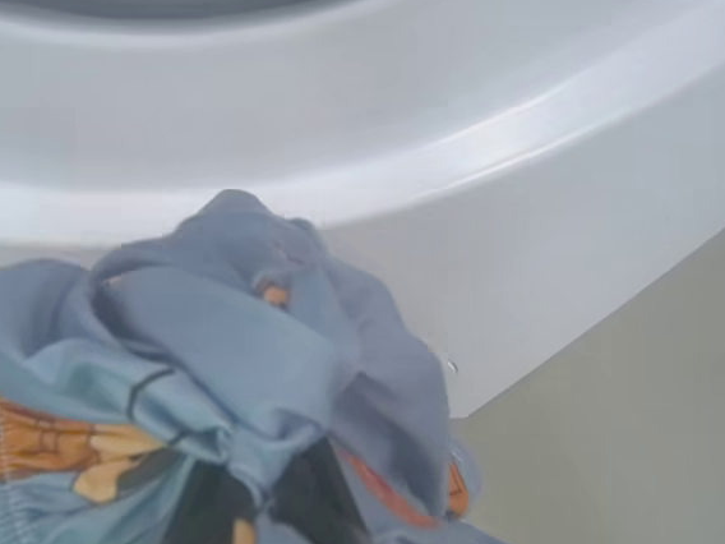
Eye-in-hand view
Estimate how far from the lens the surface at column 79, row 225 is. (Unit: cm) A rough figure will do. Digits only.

20

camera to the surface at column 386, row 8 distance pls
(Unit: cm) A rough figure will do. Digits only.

17

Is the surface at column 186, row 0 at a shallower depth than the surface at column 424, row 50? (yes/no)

yes

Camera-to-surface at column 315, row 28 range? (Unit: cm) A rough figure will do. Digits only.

17

